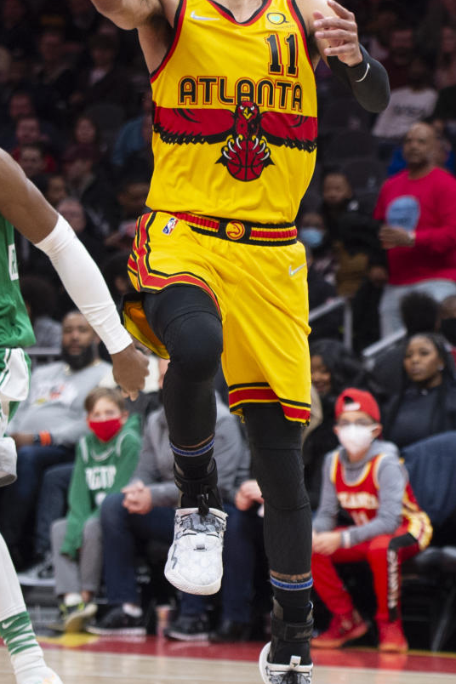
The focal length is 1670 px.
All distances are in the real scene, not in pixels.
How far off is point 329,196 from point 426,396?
2126mm

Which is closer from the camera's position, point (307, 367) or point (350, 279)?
point (307, 367)

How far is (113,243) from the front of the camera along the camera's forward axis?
418 inches

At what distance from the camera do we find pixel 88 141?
12061 millimetres

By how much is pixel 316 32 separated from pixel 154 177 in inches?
24.6

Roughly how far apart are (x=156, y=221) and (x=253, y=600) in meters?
4.13

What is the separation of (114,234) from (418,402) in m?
2.96

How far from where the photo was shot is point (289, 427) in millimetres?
4539

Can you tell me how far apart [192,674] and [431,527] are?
184cm

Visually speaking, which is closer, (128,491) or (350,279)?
(128,491)

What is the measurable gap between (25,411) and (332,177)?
2.42 m

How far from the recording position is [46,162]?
11796 millimetres

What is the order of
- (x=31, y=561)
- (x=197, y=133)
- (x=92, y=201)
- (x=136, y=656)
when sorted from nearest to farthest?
(x=197, y=133) < (x=136, y=656) < (x=31, y=561) < (x=92, y=201)

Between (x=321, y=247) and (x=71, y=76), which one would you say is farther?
(x=71, y=76)

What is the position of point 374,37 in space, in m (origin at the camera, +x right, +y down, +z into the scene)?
(1.08, -2.23, 12.19)

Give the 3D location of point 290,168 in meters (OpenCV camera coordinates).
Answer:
(0.17, -0.47, 4.53)

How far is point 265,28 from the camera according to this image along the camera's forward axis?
4.52 m

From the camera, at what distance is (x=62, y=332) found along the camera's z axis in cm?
968

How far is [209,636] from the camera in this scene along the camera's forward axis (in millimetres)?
8206

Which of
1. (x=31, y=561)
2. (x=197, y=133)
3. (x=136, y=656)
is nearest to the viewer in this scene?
(x=197, y=133)

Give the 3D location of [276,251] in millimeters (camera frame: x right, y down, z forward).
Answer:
(131, -242, 4470)

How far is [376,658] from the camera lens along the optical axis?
7618 millimetres

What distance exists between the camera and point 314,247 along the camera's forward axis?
409 inches
